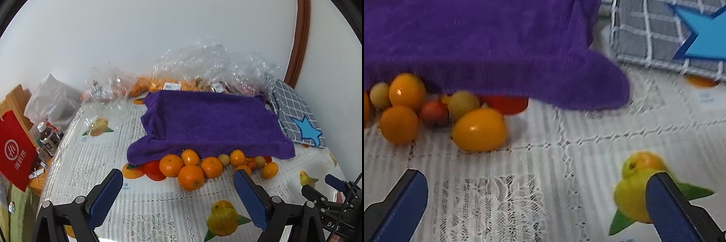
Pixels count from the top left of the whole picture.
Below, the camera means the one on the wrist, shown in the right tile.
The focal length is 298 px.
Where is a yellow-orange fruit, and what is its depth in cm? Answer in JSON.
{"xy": [479, 130], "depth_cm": 21.2}
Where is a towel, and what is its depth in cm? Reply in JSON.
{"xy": [453, 24], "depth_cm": 33.5}
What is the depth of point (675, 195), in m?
0.087
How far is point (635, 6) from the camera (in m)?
0.336
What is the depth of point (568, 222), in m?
0.184
